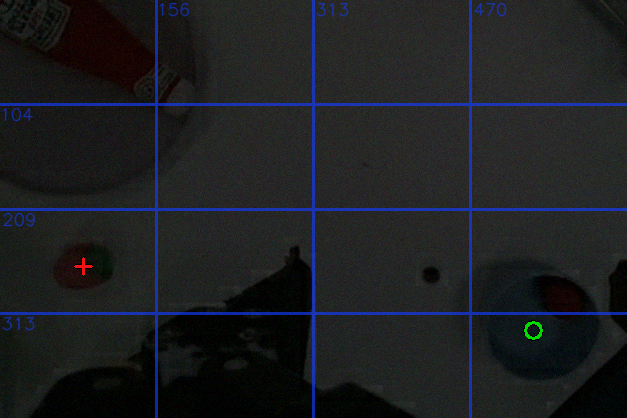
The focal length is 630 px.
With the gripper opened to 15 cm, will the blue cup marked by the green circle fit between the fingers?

Yes

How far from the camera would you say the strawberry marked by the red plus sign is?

55.0 cm

